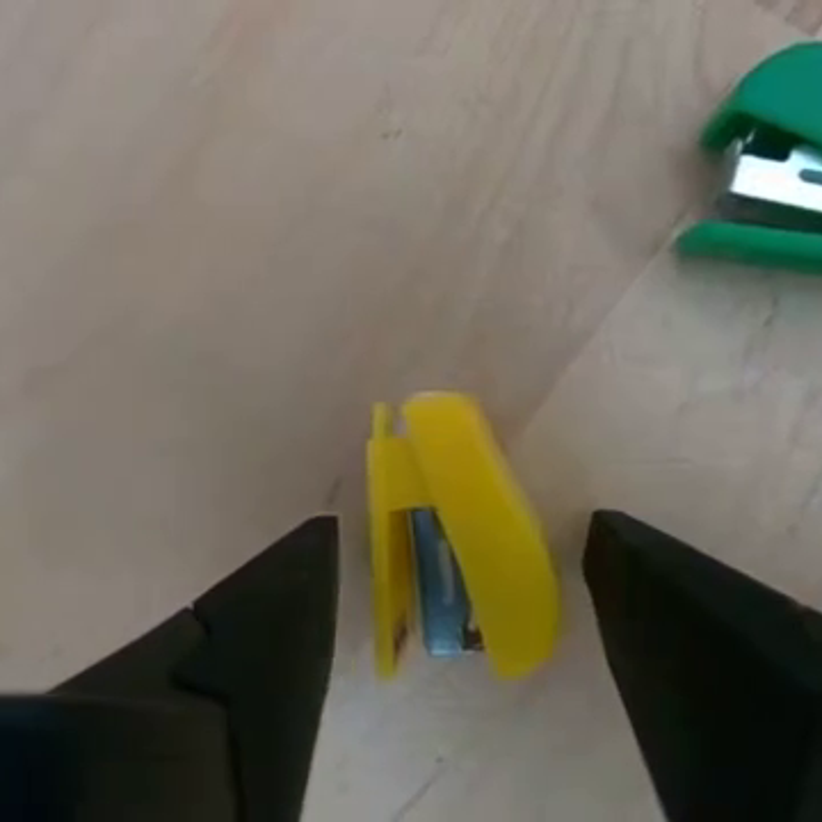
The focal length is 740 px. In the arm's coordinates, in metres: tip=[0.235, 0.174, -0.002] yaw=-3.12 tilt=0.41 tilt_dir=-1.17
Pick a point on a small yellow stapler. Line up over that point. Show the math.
Small yellow stapler: pixel (457, 574)
Spot straight below the gripper: (462, 541)
Error right in the picture ≈ 0.000 m
Error up in the picture ≈ -0.003 m
Picture right, in the arm's axes = (cos(yaw), sin(yaw)) = (cos(-3.12), sin(-3.12)) = (-1.000, -0.022)
Picture up, in the arm's axes = (-sin(yaw), cos(yaw)) = (0.022, -1.000)
Move = error right · picture right + error up · picture up = 0.000 · (-1.000, -0.022) + (-0.003) · (0.022, -1.000) = (0.000, 0.003) m
Target = tip + move = (0.235, 0.174) + (0.000, 0.003) = (0.235, 0.177) m
Length of the move = √(0.000² + 0.003²) = 0.003 m
Lined up already (within 0.02 m)? 0.003 < 0.02, so yes
